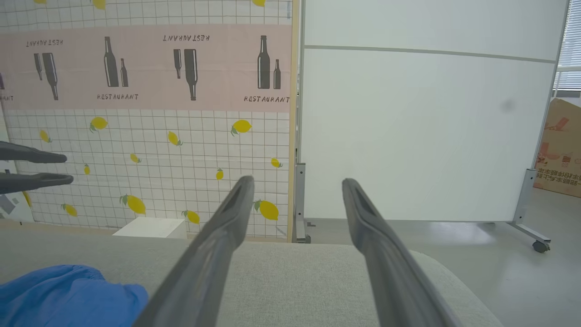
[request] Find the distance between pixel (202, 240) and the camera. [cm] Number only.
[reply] 7.5
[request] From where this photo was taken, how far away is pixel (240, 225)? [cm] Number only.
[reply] 9.1
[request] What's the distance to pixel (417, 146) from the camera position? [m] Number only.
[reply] 1.079
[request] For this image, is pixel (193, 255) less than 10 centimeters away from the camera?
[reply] Yes.
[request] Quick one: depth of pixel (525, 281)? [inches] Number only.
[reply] 37.7
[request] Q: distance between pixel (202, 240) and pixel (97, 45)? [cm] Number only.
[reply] 112.8
